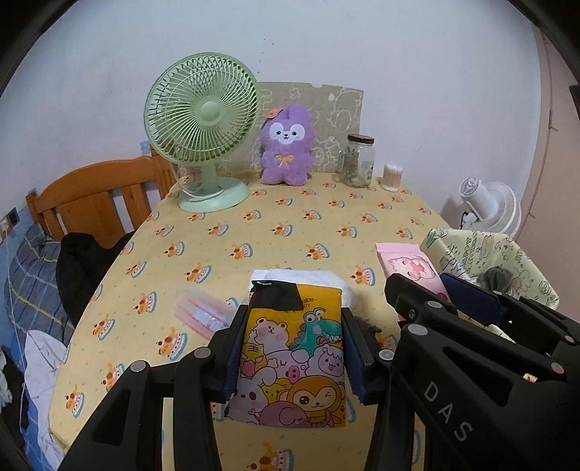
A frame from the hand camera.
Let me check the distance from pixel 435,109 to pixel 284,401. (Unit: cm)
85.0 cm.
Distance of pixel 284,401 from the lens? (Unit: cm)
7.5 cm.
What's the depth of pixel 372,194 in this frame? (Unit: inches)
21.2 in.
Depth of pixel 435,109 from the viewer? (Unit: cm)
51.7 cm.
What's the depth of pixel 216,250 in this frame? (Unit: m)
0.339 m.
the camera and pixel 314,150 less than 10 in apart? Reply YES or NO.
NO.
